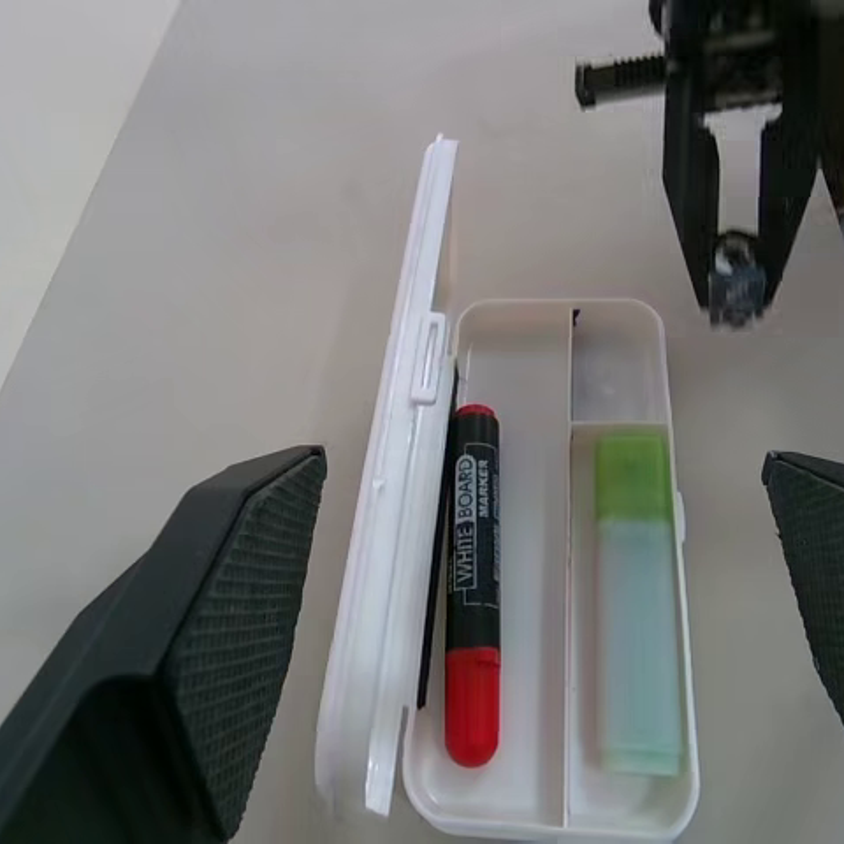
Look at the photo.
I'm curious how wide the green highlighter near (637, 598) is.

The real-world width of the green highlighter near (637, 598) is close to 0.026 m.

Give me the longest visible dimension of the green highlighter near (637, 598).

Judging from the image, the green highlighter near (637, 598) is about 0.116 m long.

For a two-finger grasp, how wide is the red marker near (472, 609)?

Measured across, the red marker near (472, 609) comes to 0.017 m.

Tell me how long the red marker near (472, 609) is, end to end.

In the real world, the longest dimension of the red marker near (472, 609) is about 0.122 m.

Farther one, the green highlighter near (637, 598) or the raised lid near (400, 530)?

As for the green highlighter near (637, 598) and the raised lid near (400, 530), the farther away is the green highlighter.

